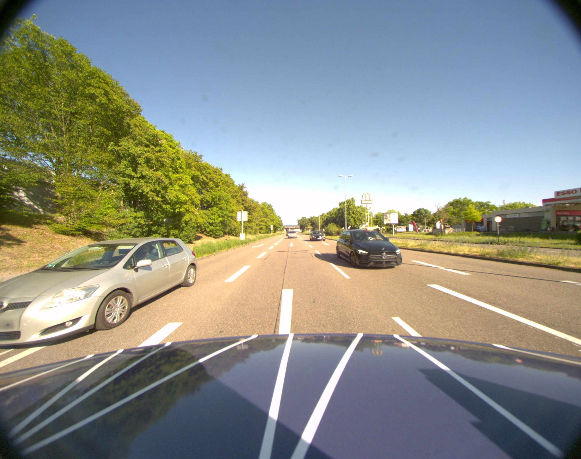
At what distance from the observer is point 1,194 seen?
30.2 ft

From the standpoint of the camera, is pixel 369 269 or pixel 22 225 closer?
pixel 369 269

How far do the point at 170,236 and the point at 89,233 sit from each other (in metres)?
5.20

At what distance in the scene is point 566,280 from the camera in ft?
19.5

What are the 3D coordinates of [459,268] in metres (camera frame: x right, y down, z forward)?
(6.60, 1.45, 8.01)

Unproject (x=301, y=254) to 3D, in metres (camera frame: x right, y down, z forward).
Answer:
(0.68, 1.56, 14.02)

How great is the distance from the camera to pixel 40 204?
92.6 ft

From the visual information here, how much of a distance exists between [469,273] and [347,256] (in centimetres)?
417

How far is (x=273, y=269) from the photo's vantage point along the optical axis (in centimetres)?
884

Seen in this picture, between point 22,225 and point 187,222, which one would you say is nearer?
point 22,225

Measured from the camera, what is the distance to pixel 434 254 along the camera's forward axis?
11.9 meters

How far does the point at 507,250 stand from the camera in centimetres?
867

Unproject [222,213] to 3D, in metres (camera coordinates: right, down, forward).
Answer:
(-9.58, -2.56, 28.31)

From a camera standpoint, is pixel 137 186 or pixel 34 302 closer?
pixel 34 302

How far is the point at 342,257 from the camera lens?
10830 millimetres

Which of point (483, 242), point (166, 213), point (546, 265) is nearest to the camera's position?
point (546, 265)

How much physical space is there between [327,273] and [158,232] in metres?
14.0

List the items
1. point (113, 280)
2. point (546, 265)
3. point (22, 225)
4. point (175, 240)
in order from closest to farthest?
1. point (113, 280)
2. point (546, 265)
3. point (22, 225)
4. point (175, 240)

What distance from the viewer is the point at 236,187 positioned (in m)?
46.0

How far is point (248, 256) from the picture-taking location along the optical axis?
45.1 ft

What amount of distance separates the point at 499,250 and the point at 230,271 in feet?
38.8

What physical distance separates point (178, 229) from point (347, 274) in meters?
16.2

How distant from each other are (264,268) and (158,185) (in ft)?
31.8
